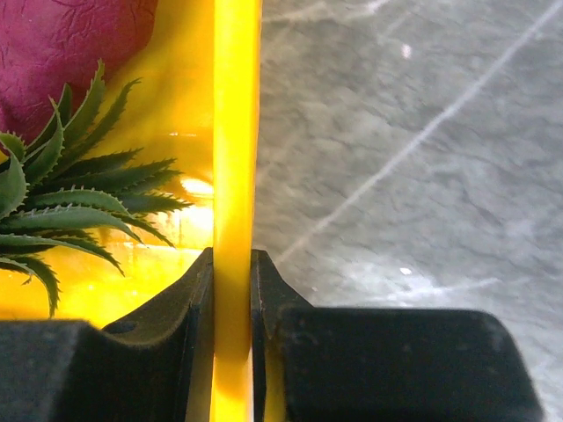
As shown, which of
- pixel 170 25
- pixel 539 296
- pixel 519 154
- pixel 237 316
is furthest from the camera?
pixel 539 296

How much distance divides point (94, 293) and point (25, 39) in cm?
12.8

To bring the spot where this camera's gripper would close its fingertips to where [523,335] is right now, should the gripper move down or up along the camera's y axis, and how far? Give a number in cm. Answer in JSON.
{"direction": "down", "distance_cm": 4.9}

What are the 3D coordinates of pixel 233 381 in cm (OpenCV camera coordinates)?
(-1.7, 5.8, 12.9)

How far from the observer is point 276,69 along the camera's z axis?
178mm

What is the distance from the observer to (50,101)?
13.9 cm

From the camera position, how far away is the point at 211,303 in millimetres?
110

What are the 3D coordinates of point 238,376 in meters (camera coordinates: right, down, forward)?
(-0.015, 0.057, 0.129)

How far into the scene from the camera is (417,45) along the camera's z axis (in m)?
0.174

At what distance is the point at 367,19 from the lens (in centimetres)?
17.1

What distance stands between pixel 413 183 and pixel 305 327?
17.2cm

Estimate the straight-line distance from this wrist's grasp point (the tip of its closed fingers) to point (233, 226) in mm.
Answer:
34

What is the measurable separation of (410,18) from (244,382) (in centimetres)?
16.4

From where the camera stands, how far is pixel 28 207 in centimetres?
13.9

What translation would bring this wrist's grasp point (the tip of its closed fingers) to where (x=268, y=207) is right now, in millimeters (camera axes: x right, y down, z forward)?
(10, -20, 49)

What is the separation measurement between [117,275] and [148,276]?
1.7 cm

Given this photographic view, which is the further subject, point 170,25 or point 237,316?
point 170,25

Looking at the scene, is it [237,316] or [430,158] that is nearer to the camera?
[237,316]

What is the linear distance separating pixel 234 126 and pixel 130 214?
0.063 metres

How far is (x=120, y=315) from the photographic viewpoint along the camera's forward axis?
0.202 metres

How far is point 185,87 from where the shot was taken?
0.546 ft

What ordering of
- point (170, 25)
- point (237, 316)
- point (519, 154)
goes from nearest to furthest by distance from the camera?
point (237, 316) → point (170, 25) → point (519, 154)

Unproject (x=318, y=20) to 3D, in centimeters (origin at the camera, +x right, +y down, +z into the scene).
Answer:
(1.6, -8.5, 17.2)

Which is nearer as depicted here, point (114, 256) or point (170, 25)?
point (170, 25)

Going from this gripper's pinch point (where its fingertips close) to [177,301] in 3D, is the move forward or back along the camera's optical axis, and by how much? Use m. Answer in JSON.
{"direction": "back", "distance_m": 0.060}

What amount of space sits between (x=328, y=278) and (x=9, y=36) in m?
0.175

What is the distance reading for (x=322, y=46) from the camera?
0.175m
